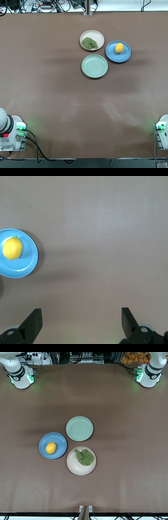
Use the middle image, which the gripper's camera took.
Prompt: How far in front of the tool tip does the lemon located at [12, 248] sit along the approach axis, ignoring sideways offset? In centimeters, please. A rough figure will do.
Response: 34 centimeters

Prompt: The lemon located at [12, 248]: does the gripper go up or down in its camera picture to point straight at it?
Response: up

Prompt: How far must the arm move sideways so the gripper is aligned with the lemon located at [12, 248]? In centimeters, please. A rough figure will do.
Response: left 27 centimeters

